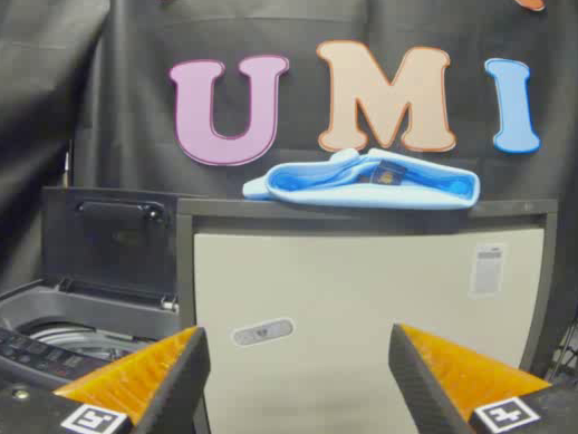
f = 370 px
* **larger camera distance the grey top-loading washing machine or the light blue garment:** grey top-loading washing machine
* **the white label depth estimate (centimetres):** 33.2
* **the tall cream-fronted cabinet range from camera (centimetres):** 32.0
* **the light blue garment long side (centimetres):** 19.0
